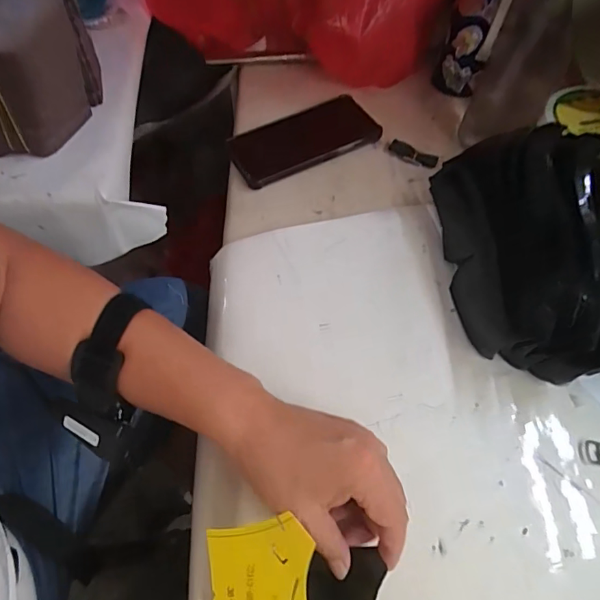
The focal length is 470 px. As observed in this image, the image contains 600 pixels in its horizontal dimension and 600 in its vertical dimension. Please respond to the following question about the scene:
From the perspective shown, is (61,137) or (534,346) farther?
(61,137)

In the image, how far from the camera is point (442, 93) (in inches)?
28.01

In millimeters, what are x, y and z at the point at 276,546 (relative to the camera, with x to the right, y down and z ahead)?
(-17, 162, 286)

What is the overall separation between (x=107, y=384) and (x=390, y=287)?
28.6 cm

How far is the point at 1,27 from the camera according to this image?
0.480 m

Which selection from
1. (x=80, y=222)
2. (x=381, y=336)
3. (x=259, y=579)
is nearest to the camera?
(x=259, y=579)

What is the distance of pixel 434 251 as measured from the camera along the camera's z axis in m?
0.521

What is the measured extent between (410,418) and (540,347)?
114 millimetres

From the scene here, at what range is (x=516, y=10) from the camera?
0.548 m

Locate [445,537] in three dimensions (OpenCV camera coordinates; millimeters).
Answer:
(106, 180, 346)

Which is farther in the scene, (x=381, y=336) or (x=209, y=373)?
(x=381, y=336)

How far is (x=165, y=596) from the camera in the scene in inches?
35.70

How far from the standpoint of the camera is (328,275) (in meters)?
0.484

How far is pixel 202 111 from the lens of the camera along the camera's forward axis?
942mm

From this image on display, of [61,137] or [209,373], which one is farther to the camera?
[61,137]

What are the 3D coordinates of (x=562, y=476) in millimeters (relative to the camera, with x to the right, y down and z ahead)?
(202, 144, 384)

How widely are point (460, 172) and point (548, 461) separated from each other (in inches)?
11.02

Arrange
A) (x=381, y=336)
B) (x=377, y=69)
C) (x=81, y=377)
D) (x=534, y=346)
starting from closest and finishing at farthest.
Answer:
(x=81, y=377)
(x=534, y=346)
(x=381, y=336)
(x=377, y=69)

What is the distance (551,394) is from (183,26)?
0.790 m

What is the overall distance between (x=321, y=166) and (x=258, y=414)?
1.239 ft

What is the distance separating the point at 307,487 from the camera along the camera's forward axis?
0.281 m

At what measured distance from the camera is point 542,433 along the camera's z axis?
402 millimetres

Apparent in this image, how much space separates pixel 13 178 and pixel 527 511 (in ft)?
1.886
